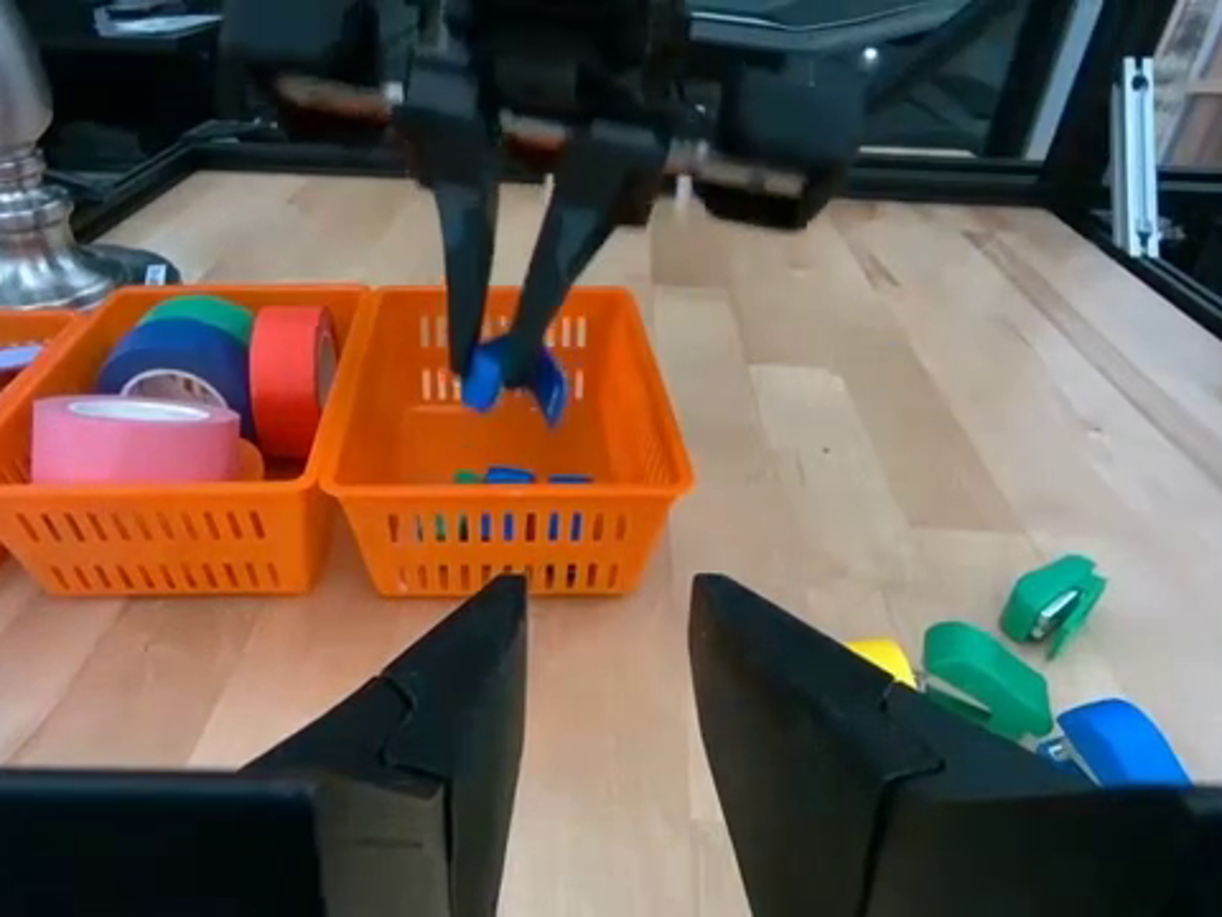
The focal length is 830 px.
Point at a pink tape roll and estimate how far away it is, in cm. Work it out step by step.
Position in the image: (110, 441)
Edge pixels: (34, 439), (238, 439)
Size in pixels = 238 − 34 = 204 px
True size ≈ 6.5 cm
Distance = focal length × true size / size in pixels = 830 × 6.5 / 204 = 26.4 cm
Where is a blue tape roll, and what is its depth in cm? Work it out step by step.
Position in the image: (174, 345)
Edge pixels: (115, 346), (247, 387)
Size in pixels = √((247 − 115)² + (387 − 346)²) = 138 px
True size ≈ 5.1 cm
Distance = focal length × true size / size in pixels = 830 × 5.1 / 138 = 30.7 cm
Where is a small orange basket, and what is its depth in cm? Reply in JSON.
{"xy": [446, 533], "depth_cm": 26.4}
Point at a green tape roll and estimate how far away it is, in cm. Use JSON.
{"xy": [212, 309], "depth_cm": 34.0}
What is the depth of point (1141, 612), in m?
0.298
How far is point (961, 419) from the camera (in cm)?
40.6
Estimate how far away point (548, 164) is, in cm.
27.2
